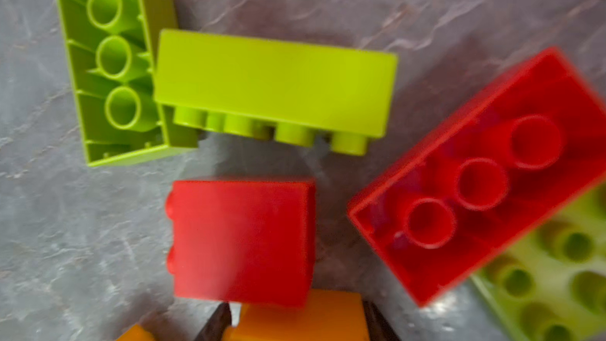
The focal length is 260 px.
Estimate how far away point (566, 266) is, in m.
0.07
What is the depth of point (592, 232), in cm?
6.4
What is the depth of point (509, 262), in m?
0.07
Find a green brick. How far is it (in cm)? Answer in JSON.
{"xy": [246, 86], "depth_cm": 6.9}
